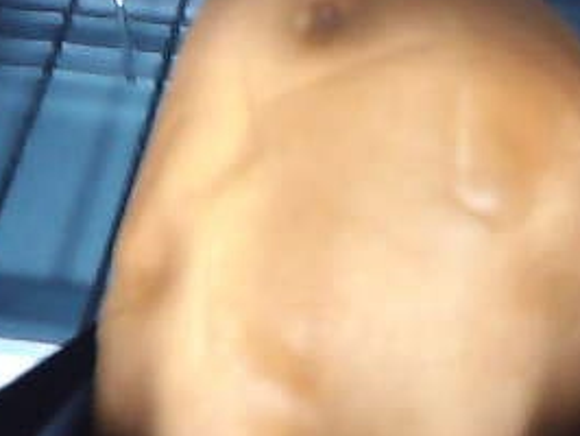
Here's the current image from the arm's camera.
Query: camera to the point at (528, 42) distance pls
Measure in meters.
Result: 0.09 meters
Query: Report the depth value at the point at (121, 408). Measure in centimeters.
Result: 10 centimeters
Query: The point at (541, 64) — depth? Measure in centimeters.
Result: 9 centimeters
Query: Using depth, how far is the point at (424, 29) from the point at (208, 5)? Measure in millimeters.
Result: 25 millimeters
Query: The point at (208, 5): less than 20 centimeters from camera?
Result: yes
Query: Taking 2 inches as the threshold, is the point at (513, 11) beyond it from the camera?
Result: yes
